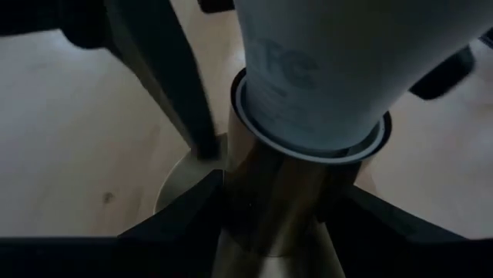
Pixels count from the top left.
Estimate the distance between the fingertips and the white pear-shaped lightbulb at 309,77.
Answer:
Approx. 69 millimetres.
